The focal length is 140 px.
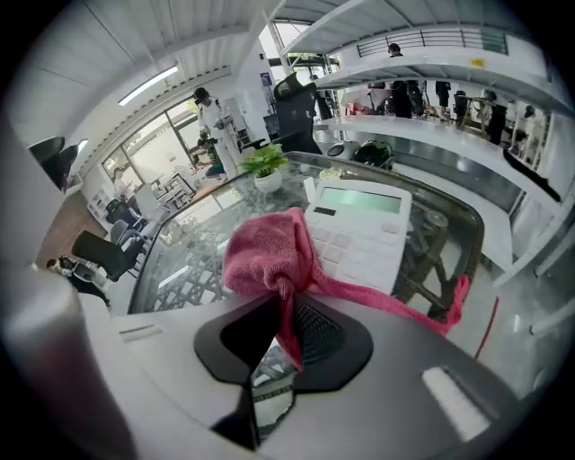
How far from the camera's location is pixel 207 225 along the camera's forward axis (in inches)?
12.28

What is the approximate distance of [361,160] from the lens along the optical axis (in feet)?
3.339

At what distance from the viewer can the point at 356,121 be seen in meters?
0.870

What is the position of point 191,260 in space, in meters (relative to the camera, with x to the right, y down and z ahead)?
(-0.197, 0.073, 0.237)

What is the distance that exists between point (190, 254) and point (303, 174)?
1.121ft

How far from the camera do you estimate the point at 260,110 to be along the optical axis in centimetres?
317.3

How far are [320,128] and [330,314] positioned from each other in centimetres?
132.5

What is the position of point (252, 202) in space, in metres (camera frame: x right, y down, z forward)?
(-0.088, -0.055, 0.327)

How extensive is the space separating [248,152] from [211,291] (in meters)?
4.127

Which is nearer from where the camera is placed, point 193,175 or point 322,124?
point 322,124

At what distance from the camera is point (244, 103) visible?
2.865 meters

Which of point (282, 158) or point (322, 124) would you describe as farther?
point (322, 124)

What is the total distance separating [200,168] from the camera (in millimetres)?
3310

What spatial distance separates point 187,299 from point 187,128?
4.809m

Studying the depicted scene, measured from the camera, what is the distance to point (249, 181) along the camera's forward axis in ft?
1.434

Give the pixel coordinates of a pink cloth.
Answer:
(269, 256)

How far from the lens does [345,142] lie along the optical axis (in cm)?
119.1

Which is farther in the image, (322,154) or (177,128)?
(177,128)
